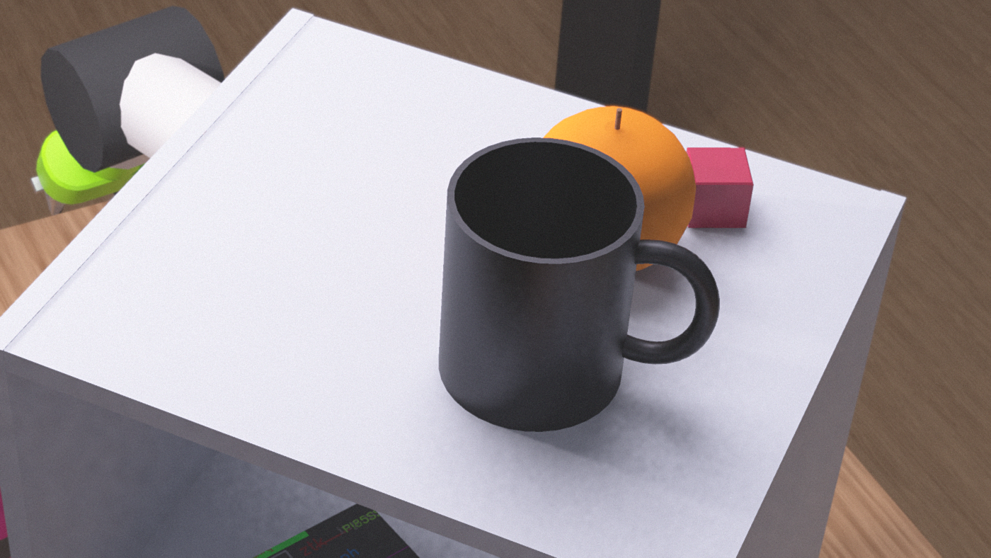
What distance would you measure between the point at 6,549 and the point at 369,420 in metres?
0.878

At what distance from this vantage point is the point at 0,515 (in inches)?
64.42

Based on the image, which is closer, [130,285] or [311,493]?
[130,285]

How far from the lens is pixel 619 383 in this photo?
89.2 centimetres

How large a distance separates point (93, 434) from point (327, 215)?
15.9cm

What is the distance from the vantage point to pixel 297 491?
44.82 inches

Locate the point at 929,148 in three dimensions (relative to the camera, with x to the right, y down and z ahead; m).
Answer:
(0.745, -0.224, 3.555)

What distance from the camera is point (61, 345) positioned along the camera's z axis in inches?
35.20

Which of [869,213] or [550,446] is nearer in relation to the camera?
[550,446]

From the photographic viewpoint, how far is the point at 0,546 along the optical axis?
165.7 centimetres

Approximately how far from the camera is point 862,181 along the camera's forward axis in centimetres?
347.6

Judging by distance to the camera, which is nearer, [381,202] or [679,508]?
[679,508]

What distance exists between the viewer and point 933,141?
11.710 feet

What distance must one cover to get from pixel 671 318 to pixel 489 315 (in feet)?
0.408

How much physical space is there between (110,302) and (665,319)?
247 millimetres

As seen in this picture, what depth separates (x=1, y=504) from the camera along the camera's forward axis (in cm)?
163.0

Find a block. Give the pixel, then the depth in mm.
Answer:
(720, 187), 960 mm

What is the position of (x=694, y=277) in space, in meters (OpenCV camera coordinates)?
(0.081, 0.000, 0.839)
